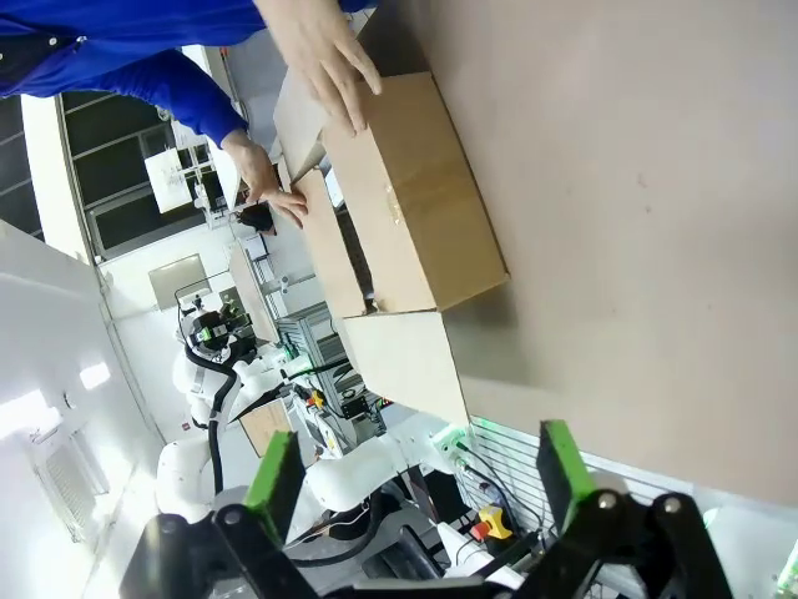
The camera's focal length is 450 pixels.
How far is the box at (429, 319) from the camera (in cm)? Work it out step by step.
Real span ≈ 32.4 cm
Endpoints: (360, 134), (467, 419)
Apparent span = √((467 - 360)² + (419 - 134)²) = 304 px
Depth = focal length · real span / apparent span = 450 · 32.4 / 304 = 48.0 cm
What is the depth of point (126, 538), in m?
2.770
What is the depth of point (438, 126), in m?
0.457
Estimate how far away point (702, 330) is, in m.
0.298
